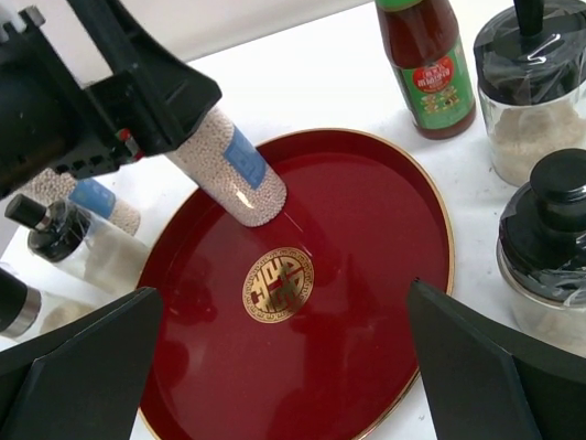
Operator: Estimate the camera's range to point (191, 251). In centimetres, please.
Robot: Point (191, 251) sits about 44.5 cm away.
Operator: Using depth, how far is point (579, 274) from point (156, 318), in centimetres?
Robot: Somewhere around 16.3 cm.
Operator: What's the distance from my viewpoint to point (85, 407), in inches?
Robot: Its depth is about 3.7 in.
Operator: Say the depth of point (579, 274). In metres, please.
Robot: The depth is 0.170 m.
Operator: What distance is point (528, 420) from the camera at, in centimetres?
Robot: I'd estimate 6.8 cm.
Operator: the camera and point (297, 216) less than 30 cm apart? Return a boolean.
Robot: False
